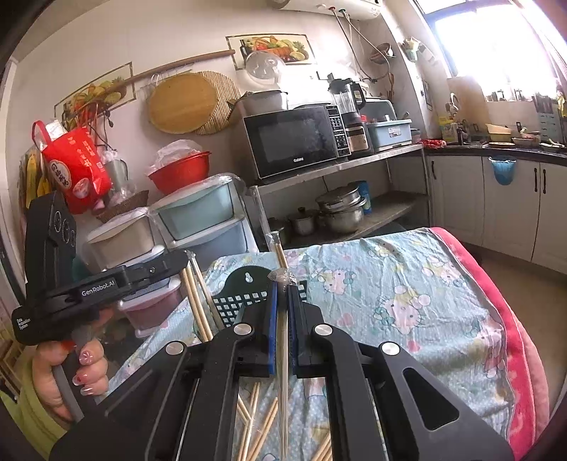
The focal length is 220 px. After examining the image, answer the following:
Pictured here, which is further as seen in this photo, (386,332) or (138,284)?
(386,332)

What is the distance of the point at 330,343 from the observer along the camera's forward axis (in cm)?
7.1

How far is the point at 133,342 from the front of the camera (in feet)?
2.627

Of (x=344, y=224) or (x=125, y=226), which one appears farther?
(x=344, y=224)

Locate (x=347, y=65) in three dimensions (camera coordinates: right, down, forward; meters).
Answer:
(0.504, -1.277, 1.235)

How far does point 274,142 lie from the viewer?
0.815 metres

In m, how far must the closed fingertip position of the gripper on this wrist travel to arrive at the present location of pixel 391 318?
0.297

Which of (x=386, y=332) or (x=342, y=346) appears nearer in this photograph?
(x=342, y=346)

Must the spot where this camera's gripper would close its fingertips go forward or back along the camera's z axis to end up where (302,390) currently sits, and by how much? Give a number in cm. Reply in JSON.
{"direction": "forward", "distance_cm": 12.3}

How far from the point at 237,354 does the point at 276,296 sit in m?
0.039

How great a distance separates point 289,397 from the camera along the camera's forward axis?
0.245 meters

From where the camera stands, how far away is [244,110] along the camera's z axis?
77.5 cm

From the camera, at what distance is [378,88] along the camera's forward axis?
1.353 metres

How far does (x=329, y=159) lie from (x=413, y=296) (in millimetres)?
733

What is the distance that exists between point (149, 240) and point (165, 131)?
56.8 centimetres

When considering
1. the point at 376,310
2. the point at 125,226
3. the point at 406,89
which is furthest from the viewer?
the point at 406,89

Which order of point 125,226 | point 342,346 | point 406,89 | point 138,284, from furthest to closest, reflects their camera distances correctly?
point 406,89, point 125,226, point 138,284, point 342,346

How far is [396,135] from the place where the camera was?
110.9cm

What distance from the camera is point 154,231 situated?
0.781m

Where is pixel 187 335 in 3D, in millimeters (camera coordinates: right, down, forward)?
(-218, 238, 433)

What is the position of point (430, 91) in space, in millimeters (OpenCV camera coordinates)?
(1271, -1212, 1234)

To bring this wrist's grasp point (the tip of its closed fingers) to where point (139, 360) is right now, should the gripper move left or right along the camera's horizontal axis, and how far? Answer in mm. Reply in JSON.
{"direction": "left", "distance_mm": 331}

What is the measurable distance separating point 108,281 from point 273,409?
266mm

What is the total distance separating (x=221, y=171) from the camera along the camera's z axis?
109.2cm

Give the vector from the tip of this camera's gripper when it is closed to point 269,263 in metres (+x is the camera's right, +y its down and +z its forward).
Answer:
(-0.039, 0.057, 0.550)

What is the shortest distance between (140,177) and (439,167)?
70.13 inches

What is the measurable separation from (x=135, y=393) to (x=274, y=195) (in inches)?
48.27
